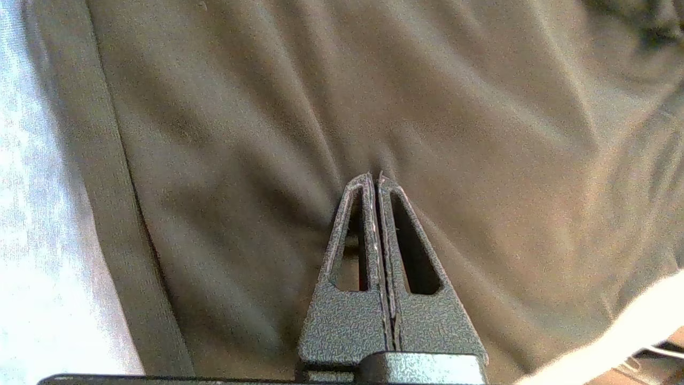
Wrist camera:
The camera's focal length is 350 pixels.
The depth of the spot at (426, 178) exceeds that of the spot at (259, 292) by 0.035 meters.
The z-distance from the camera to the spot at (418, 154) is 0.154 meters.
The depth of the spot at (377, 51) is 0.143 meters.
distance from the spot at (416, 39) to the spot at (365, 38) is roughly 0.022 meters
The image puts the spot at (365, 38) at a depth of 0.140 meters.
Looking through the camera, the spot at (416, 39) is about 0.145 meters away.
